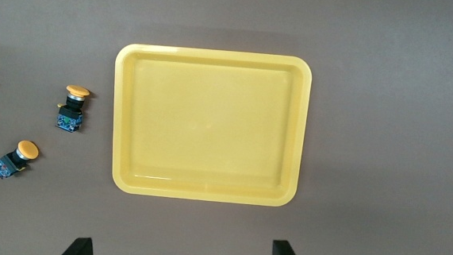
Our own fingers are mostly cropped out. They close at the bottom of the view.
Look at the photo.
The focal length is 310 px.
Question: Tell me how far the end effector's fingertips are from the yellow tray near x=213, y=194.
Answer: around 40.0 centimeters

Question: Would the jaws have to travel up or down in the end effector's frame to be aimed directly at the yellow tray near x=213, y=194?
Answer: down

